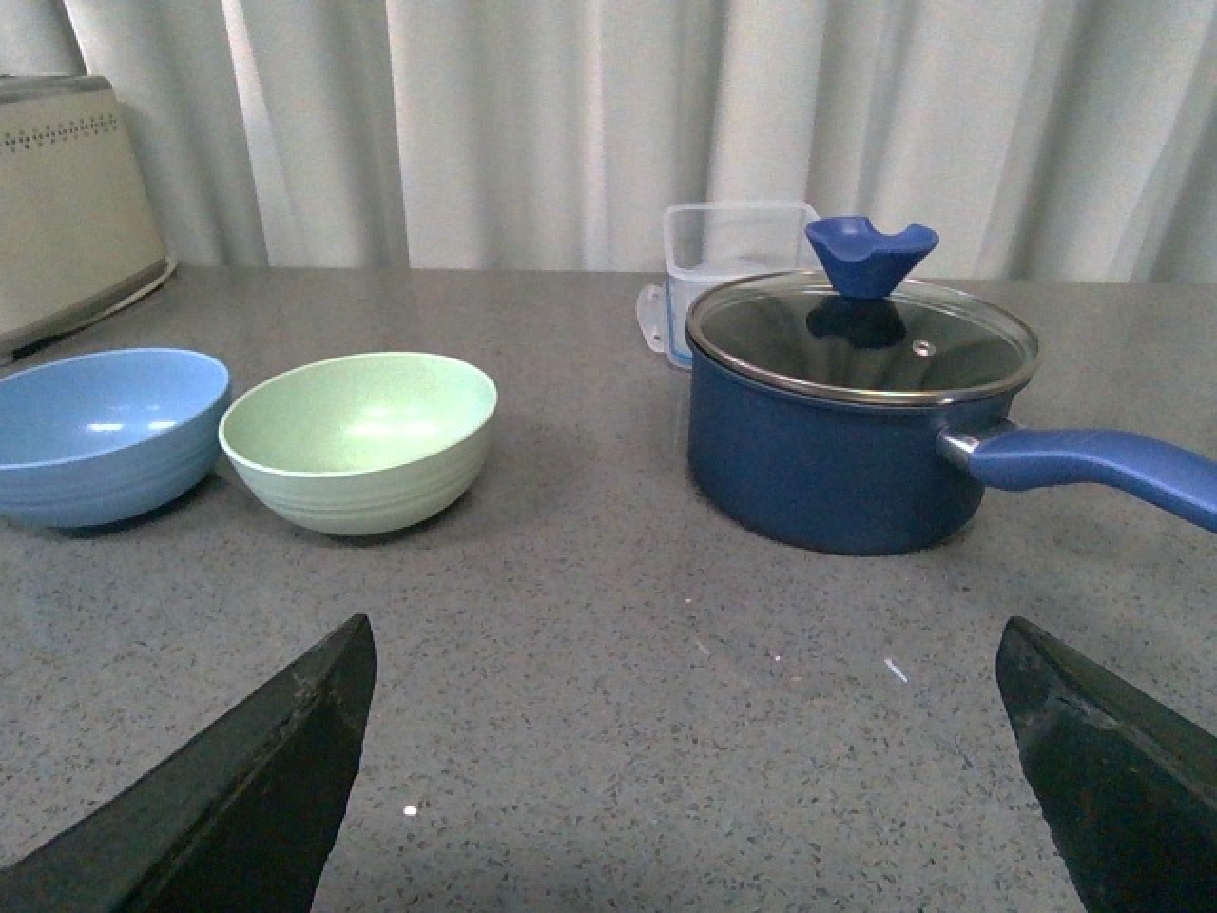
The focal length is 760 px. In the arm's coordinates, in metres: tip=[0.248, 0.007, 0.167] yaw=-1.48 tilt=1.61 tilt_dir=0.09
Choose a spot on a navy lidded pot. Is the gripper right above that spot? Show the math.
Navy lidded pot: at (856, 428)
Where the gripper would land: below the image
Error right in the image ≈ 0.093 m
Error up in the image ≈ 0.210 m
Image right, in the arm's axes = (cos(yaw), sin(yaw)) = (cos(-1.48), sin(-1.48)) = (0.091, -0.996)
Image up, in the arm's axes = (-sin(yaw), cos(yaw)) = (0.996, 0.091)
Move = error right × image right + error up × image up = 0.093 × (0.091, -0.996) + 0.210 × (0.996, 0.091) = (0.218, -0.074) m
Target = tip + move = (0.248, 0.007) + (0.218, -0.074) = (0.466, -0.067) m
Length of the move = √(0.218² + (-0.074)²) = 0.230 m
Lined up (within 0.02 m)? 0.230 ≥ 0.02, so no
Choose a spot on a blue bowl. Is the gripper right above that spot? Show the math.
Blue bowl: at (96, 432)
Where the gripper would land: below the image
Error right in the image ≈ -0.303 m
Error up in the image ≈ 0.308 m
Image right, in the arm's axes = (cos(yaw), sin(yaw)) = (cos(-1.48), sin(-1.48)) = (0.091, -0.996)
Image up, in the arm's axes = (-sin(yaw), cos(yaw)) = (0.996, 0.091)
Move = error right × image right + error up × image up = -0.303 × (0.091, -0.996) + 0.308 × (0.996, 0.091) = (0.279, 0.330) m
Target = tip + move = (0.248, 0.007) + (0.279, 0.330) = (0.527, 0.337) m
Length of the move = √(0.279² + 0.330²) = 0.432 m
Lined up (within 0.02 m)? 0.432 ≥ 0.02, so no
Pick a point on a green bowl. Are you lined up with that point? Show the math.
Green bowl: at (360, 440)
Where the gripper would land: below the image
Error right in the image ≈ -0.151 m
Error up in the image ≈ 0.303 m
Image right, in the arm's axes = (cos(yaw), sin(yaw)) = (cos(-1.48), sin(-1.48)) = (0.091, -0.996)
Image up, in the arm's axes = (-sin(yaw), cos(yaw)) = (0.996, 0.091)
Move = error right × image right + error up × image up = -0.151 × (0.091, -0.996) + 0.303 × (0.996, 0.091) = (0.288, 0.178) m
Target = tip + move = (0.248, 0.007) + (0.288, 0.178) = (0.536, 0.185) m
Length of the move = √(0.288² + 0.178²) = 0.339 m
Lined up (within 0.02 m)? 0.339 ≥ 0.02, so no
